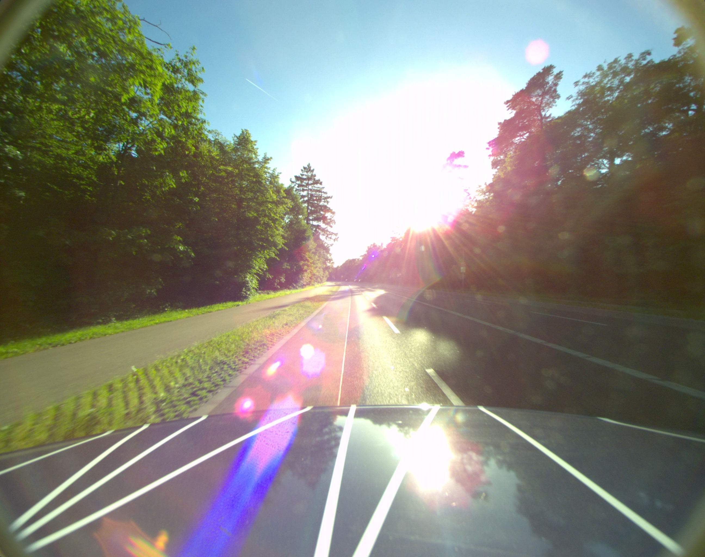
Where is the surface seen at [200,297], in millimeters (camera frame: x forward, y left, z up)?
(16167, 10004, -1094)

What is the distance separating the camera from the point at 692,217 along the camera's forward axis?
36.6 feet

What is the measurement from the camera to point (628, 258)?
13.6 m

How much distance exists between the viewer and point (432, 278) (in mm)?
50335

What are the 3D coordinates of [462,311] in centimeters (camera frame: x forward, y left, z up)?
(1132, -497, -138)

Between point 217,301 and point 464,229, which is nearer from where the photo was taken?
point 217,301

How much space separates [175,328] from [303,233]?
2295cm

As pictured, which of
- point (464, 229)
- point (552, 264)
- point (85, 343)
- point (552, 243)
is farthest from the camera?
point (464, 229)

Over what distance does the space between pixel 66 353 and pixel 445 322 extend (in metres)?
10.4

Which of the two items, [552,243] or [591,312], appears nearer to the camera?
[591,312]

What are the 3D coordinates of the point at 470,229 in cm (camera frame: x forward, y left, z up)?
(3565, -1675, 739)

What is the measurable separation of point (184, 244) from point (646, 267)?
23732mm

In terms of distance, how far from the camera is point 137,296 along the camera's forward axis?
1068 cm

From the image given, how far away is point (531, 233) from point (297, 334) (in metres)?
19.5

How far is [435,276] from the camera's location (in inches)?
1962

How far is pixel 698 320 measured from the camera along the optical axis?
7946mm

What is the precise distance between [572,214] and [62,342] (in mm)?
25725

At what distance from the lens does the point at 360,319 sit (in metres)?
10.2

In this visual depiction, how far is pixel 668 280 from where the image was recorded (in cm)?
1282

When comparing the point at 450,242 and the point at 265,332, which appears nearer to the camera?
the point at 265,332

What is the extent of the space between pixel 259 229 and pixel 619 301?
23.0 metres

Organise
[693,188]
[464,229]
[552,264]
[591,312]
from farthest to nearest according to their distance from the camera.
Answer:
[464,229]
[552,264]
[693,188]
[591,312]

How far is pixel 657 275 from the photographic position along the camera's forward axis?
13.3m
